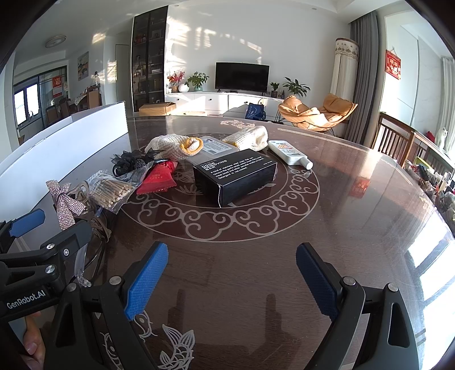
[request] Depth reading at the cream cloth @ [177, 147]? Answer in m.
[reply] 0.219
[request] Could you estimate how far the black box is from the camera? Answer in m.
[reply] 0.195
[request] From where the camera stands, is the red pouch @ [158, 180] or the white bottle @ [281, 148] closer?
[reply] red pouch
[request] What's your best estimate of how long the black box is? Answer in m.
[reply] 0.111
